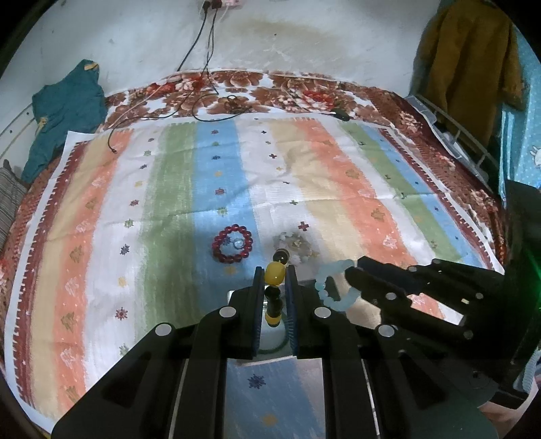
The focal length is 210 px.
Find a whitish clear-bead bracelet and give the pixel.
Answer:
(293, 245)

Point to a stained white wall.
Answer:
(304,41)

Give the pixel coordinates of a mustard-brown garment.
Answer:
(470,68)

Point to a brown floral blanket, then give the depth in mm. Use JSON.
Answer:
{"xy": [287, 91], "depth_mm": 750}

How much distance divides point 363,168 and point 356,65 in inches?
29.86

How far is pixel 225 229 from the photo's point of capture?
14.10 inches

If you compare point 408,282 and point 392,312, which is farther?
point 408,282

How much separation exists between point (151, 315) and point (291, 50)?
108.3 cm

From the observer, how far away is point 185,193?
0.40 metres

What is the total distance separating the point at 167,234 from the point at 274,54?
2.969 feet

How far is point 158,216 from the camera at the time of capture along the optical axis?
1.154 ft

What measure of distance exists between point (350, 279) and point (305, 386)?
0.19 meters

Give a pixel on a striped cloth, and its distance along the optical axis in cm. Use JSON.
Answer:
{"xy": [338, 189], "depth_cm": 45.9}

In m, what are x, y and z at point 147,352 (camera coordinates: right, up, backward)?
(-0.044, -0.045, -0.052)

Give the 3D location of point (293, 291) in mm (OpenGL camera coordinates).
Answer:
(9, -32, -92)

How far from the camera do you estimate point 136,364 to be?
0.05 metres

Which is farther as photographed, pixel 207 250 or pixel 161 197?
pixel 161 197

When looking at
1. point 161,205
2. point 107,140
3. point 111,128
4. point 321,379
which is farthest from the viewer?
point 111,128

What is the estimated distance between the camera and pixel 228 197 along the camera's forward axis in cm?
40.3

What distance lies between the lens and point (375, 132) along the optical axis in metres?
0.73

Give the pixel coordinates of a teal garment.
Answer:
(64, 111)

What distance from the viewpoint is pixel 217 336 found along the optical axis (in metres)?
0.06

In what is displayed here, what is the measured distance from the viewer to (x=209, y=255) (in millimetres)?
324
